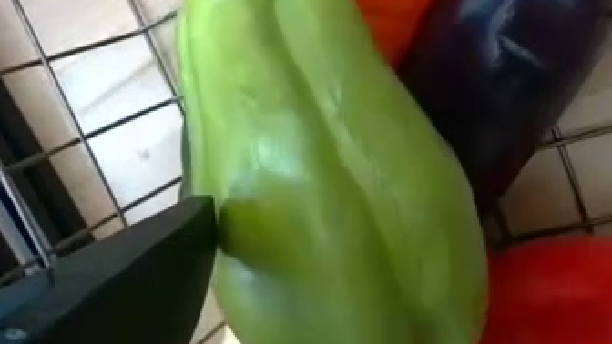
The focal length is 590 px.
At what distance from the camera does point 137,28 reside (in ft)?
0.75

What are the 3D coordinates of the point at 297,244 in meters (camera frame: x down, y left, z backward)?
(0.013, 0.001, -0.111)

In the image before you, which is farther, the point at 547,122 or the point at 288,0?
the point at 547,122

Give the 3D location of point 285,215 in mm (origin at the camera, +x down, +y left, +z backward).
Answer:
(8, 4, -111)

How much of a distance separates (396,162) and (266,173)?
24 mm

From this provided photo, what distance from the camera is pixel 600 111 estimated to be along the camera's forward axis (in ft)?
0.57

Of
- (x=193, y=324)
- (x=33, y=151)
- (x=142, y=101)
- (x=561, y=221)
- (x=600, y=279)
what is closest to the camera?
(x=193, y=324)

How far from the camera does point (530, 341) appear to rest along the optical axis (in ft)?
0.49

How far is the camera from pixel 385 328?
112mm

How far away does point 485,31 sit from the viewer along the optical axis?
0.14m

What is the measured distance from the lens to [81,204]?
0.900 feet

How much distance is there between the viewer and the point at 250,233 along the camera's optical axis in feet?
0.38

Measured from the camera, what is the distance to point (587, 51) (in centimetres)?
14.1

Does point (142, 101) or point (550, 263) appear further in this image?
point (142, 101)

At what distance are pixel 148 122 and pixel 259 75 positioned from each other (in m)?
0.14

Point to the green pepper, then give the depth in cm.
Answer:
(330, 181), 10.9 cm

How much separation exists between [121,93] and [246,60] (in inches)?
5.69

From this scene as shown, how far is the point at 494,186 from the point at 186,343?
0.327 feet
